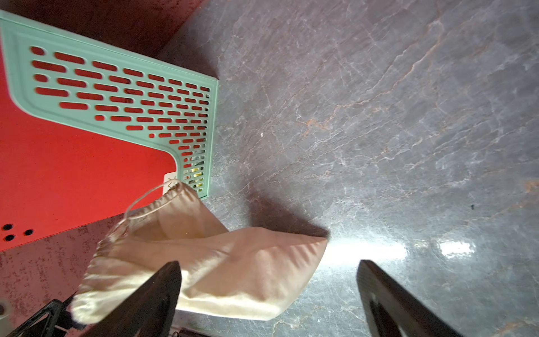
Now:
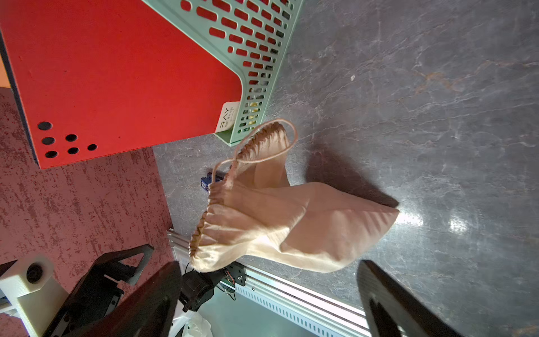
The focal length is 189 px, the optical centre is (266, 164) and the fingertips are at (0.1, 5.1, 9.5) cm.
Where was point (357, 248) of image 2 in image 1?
[287, 285]
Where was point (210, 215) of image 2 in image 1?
[91, 267]
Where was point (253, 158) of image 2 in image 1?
[148, 215]
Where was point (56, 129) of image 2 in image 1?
out of view
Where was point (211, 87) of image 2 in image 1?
[148, 166]
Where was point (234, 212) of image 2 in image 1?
[116, 261]
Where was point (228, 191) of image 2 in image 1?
[117, 245]
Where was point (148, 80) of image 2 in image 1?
[80, 170]
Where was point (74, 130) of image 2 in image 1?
[9, 220]
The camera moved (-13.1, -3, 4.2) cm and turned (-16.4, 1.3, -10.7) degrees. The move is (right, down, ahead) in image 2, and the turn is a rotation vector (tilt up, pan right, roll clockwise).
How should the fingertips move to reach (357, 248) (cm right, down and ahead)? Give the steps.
Match in image 1: (287, 285)
Lens distortion: small
Without the rotation = (287, 285) rotated by (16.4, -1.3, 10.7) degrees = (265, 220)
Disparity in x = 265 - 357 = -92 px
Pixels from centre = 265 - 266 = -1 px
Depth = (focal length × move right - pixels from centre × move ahead) / disparity = (189 × (-13.1) - (-1) × 4.2) / (-92) = (-2475.9 - (-4.2)) / (-92) = -2471.7 / (-92) = 26.9 cm
Right of the camera ≈ 13.1 cm
Down from the camera ≈ 11.2 cm
From the fingertips = (right, down, depth) - fingertips = (13.1, 11.2, 26.9) - (0.1, 5.1, 9.5) = (13.0, 6.1, 17.4) cm
Between the fingers? no
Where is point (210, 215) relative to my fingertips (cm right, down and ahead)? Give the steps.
Match in image 1: (91, 267)
Lens distortion: small
Without the rotation = (91, 267) rotated by (16.4, -1.3, 10.7) degrees = (87, 175)
Disparity in x = 87 - 210 = -123 px
Pixels from centre = 87 - 266 = -179 px
Depth = (focal length × move right - pixels from centre × move ahead) / disparity = (189 × (-13.1) - (-179) × 4.2) / (-123) = (-2475.9 - (-751.8)) / (-123) = -1724.1 / (-123) = 14.0 cm
Right of the camera ≈ -4.2 cm
Down from the camera ≈ 3.5 cm
From the fingertips = (right, down, depth) - fingertips = (-4.2, 3.5, 14.0) - (0.1, 5.1, 9.5) = (-4.3, -1.6, 4.5) cm
Between the fingers? no
